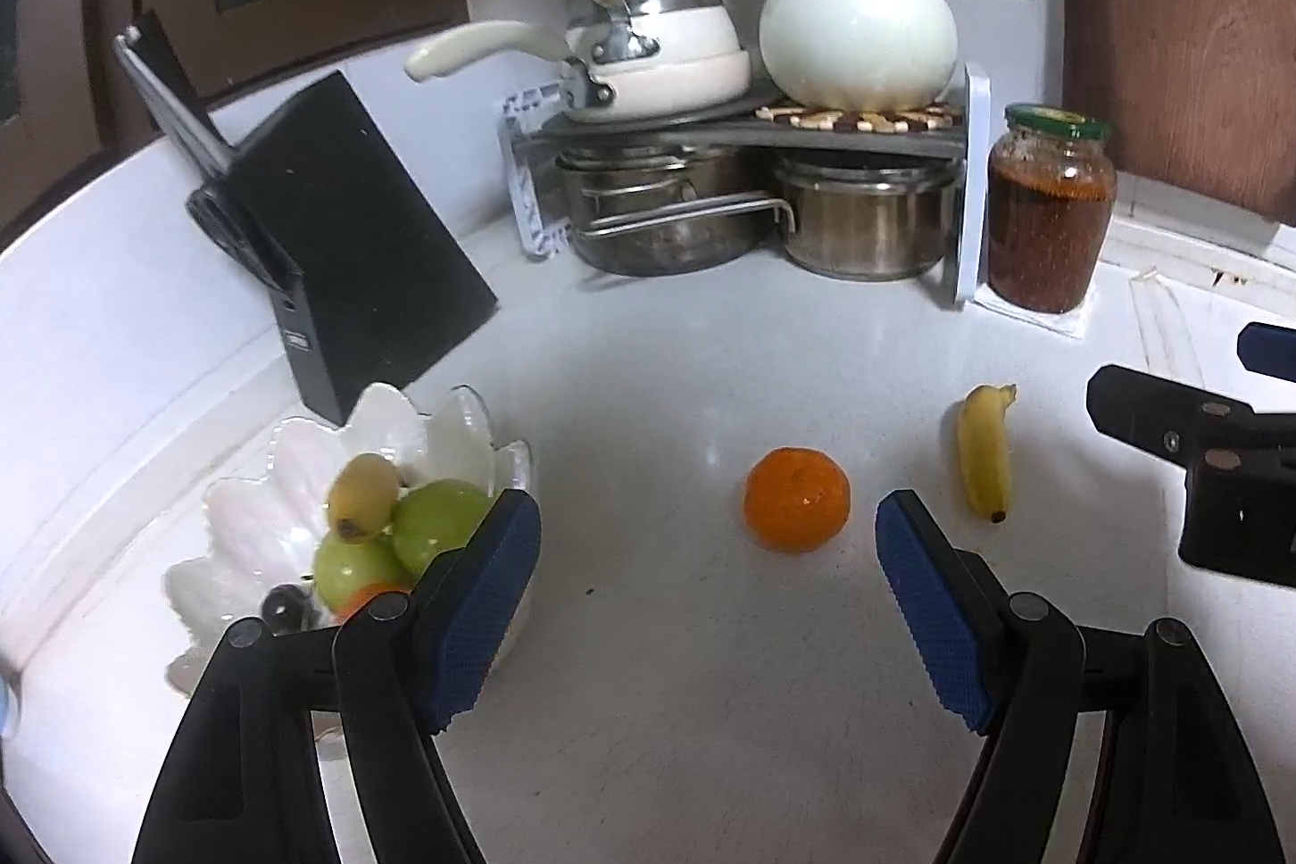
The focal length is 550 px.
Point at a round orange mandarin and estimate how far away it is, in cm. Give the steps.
Location: (797, 498)
Edge pixels: (742, 500), (851, 500)
Size in pixels = 851 − 742 = 109 px
Actual size ≈ 4.6 cm
Distance from the camera = focal length × actual size / size in pixels = 550 × 4.6 / 109 = 23.2 cm
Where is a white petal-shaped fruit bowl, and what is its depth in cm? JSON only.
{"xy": [269, 507], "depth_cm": 21.3}
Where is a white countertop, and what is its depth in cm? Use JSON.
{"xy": [715, 730], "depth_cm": 16.5}
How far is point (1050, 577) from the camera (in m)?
0.19
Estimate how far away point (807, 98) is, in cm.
38.1
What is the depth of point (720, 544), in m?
0.24
